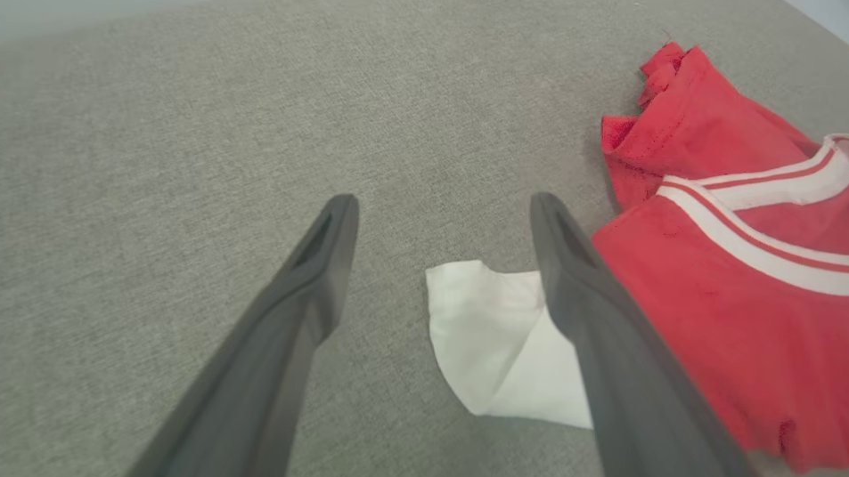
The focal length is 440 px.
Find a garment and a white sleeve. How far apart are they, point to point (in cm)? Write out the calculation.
Garment: pixel (792, 279), depth ≈ 18.0 cm
White sleeve: pixel (499, 342), depth ≈ 17.5 cm
Difference across the image ≈ 12.7 cm
Depth difference = 18.0 − 17.5 = 0.5 cm
Total distance = √(difference across the image² + depth difference²) = √(12.7² + 0.5²) = 12.7 cm
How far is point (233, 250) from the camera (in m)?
0.185
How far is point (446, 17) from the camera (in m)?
0.326
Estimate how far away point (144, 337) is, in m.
0.160
